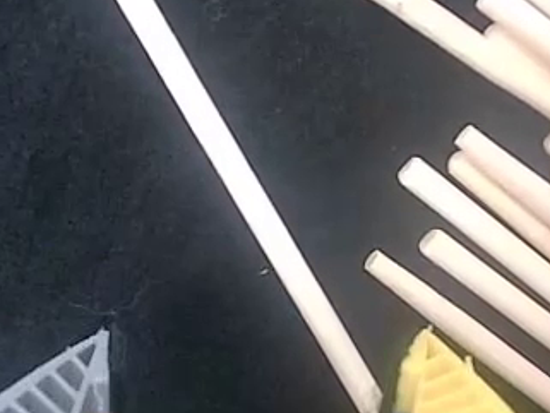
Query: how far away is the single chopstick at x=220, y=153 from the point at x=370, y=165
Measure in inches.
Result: Roughly 1.1 in.
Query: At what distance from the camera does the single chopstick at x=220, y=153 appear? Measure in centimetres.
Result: Somewhere near 14.5 cm.
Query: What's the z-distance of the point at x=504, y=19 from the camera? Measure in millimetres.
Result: 148 mm, roughly.
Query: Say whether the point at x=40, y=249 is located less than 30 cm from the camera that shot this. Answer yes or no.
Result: yes
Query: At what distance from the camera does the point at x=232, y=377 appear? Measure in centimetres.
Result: That's 14.5 cm.
